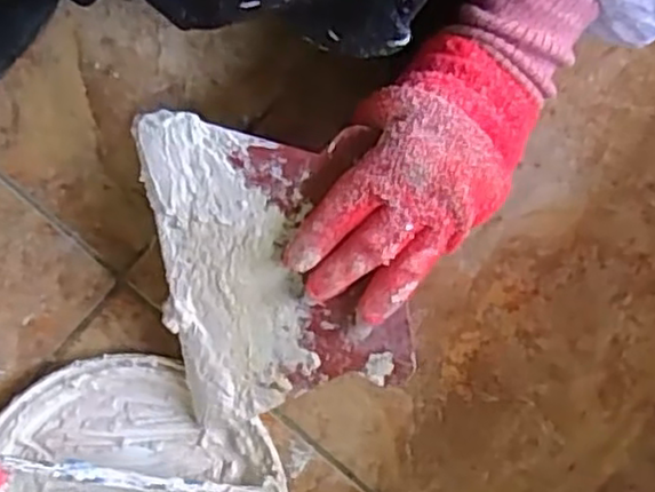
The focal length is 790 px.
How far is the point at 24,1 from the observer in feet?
1.61

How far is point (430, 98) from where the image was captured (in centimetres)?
36.6

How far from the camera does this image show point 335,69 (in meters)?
0.51

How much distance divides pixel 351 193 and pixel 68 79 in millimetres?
234

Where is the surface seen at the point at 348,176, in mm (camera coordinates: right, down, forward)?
(10, -33, 372)

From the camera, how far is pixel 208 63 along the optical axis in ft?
1.66

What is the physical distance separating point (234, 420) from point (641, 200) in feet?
0.91

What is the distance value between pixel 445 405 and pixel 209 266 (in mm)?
158

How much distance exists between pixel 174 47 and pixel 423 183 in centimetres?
22.6

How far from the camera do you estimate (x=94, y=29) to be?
50.9 cm

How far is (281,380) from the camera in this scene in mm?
430

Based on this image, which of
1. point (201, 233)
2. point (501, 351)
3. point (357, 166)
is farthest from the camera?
point (501, 351)

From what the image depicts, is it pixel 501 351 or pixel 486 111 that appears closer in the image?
pixel 486 111

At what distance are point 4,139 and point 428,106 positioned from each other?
0.921ft

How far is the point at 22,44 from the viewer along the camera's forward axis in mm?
498

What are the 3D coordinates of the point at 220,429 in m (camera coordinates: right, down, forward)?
(-0.060, 0.103, 0.444)

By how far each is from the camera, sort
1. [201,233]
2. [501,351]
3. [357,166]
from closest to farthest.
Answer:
[357,166]
[201,233]
[501,351]

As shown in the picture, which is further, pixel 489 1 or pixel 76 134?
pixel 76 134

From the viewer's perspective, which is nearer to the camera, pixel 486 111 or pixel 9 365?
pixel 486 111

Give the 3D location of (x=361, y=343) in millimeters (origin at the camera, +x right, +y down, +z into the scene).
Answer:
(18, 51, 416)

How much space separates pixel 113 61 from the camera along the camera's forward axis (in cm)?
50.4

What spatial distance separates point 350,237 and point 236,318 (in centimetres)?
8.6

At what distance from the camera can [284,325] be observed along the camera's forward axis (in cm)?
42.0
